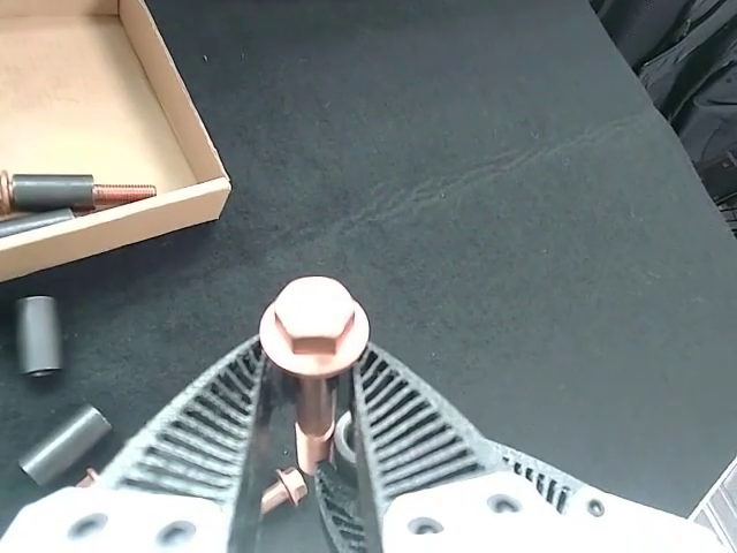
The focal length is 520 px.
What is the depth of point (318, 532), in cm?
26.8
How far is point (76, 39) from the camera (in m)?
0.298
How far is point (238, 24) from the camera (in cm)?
36.3
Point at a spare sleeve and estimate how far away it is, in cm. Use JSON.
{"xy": [37, 334], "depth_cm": 23.3}
